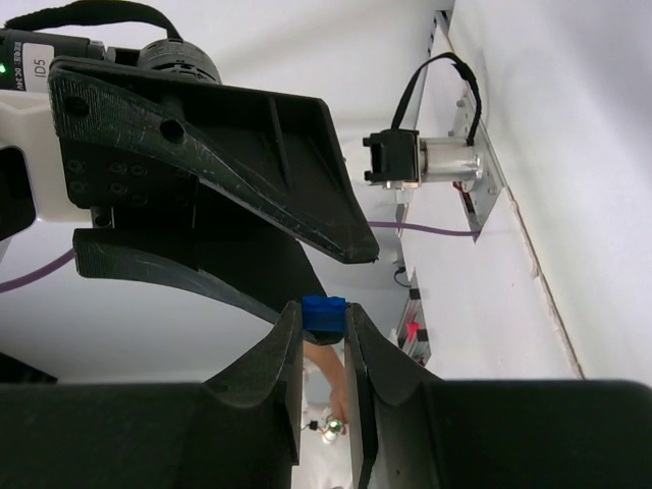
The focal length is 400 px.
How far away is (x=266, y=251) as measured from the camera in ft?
0.62

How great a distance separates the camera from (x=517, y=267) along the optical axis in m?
0.48

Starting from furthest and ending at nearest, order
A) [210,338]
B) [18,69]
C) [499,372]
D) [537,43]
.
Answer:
1. [210,338]
2. [499,372]
3. [537,43]
4. [18,69]

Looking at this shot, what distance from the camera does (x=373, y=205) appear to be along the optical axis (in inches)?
47.70

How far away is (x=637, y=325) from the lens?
0.30 meters

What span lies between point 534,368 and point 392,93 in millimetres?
672

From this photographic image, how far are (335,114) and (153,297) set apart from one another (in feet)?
3.38

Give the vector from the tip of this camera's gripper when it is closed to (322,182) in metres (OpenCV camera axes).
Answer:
(-0.001, -0.046, 0.001)

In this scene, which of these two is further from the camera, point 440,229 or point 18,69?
point 440,229

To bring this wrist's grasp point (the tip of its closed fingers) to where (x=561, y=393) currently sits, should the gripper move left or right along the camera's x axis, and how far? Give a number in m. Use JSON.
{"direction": "right", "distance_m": 0.022}

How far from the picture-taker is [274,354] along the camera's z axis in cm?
9.2

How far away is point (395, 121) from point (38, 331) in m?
1.89

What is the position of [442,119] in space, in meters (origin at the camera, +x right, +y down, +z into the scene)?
(0.201, -0.239, 0.734)

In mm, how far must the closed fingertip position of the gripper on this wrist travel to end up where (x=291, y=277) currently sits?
34

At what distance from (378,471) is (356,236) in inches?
3.08

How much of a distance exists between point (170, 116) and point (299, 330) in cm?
8.6

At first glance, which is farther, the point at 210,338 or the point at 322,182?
the point at 210,338

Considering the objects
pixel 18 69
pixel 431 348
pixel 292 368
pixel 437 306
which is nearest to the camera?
pixel 292 368

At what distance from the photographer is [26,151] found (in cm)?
16.5

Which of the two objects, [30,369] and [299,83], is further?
[30,369]

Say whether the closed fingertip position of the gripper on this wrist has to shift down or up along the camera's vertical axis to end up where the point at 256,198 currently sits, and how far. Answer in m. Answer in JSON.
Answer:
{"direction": "up", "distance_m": 0.039}

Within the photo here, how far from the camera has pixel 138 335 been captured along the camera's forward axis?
5.863ft

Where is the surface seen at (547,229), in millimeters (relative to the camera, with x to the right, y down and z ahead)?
(225, -21, 418)

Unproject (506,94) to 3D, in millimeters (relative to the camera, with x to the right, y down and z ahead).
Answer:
(215, -192, 492)

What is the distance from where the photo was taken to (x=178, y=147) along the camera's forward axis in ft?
0.46

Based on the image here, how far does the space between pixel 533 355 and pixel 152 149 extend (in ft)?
1.49

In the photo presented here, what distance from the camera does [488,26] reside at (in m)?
0.53
